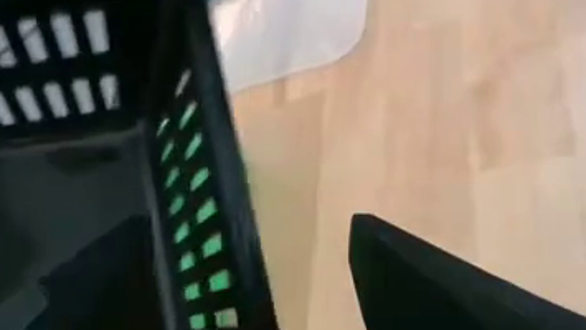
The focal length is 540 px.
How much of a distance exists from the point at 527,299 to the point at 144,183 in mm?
135

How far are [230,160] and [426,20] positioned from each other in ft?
0.832

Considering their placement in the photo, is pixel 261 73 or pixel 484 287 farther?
pixel 261 73

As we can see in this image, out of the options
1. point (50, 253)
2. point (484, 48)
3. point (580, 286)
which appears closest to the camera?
point (50, 253)

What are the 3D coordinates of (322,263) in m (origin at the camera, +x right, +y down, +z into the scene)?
(0.015, 0.056, 0.317)

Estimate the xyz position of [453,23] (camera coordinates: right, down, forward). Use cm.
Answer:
(9.1, -8.2, 32.2)

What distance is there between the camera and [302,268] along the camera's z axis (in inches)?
12.83

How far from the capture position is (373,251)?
0.313 ft

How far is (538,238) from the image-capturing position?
0.828ft

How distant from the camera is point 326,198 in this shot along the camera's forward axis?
0.334 meters

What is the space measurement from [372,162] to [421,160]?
3.0 centimetres

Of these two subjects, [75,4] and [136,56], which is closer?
[75,4]

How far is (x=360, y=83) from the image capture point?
0.349 m

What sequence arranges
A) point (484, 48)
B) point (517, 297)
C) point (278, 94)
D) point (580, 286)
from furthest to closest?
1. point (278, 94)
2. point (484, 48)
3. point (580, 286)
4. point (517, 297)

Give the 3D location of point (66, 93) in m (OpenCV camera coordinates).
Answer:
(-0.069, -0.022, 0.153)

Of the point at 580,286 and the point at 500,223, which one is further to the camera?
the point at 500,223

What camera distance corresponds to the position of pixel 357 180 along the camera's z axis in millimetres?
324

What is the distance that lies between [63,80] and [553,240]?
0.694ft

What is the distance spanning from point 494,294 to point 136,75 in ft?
0.386

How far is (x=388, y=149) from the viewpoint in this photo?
31.9 cm

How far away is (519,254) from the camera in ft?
0.837

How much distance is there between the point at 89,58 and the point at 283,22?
22.3cm

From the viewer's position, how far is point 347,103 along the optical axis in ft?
1.150
